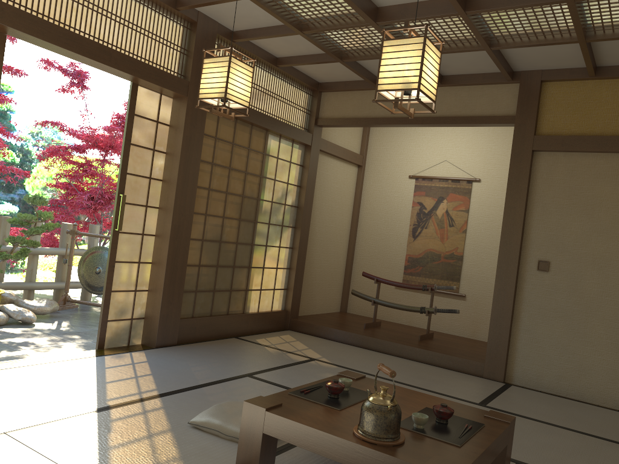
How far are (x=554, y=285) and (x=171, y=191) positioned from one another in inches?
142

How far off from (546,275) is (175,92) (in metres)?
3.76

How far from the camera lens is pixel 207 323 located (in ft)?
17.4

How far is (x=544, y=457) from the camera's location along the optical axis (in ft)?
10.6

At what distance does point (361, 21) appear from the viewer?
4.37 meters

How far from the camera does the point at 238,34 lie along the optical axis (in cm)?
508

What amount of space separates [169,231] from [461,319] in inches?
154

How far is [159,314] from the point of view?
15.4ft

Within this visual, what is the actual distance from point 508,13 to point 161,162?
10.1 ft

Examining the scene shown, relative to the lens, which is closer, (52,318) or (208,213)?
(208,213)

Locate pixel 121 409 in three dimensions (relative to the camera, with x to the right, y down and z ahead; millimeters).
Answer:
(-1098, 1035, 3126)

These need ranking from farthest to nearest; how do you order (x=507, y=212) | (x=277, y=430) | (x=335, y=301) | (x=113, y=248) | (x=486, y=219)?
1. (x=335, y=301)
2. (x=486, y=219)
3. (x=507, y=212)
4. (x=113, y=248)
5. (x=277, y=430)

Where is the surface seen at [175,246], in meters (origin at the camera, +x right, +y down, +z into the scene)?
(-1.19, 0.13, 4.78)

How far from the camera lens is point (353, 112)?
625 centimetres

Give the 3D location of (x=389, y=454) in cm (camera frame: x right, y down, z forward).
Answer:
(31, 86, 208)

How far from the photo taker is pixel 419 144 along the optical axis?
7227 mm

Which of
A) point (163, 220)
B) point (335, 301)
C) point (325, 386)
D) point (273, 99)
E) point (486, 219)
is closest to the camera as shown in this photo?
point (325, 386)

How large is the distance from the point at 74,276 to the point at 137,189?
6.78 metres

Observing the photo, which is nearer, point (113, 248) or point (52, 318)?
point (113, 248)

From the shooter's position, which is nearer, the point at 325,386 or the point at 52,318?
the point at 325,386

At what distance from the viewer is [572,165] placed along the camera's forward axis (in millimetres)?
4956

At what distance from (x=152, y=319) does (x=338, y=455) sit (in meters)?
2.97

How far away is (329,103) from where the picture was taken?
21.1 ft
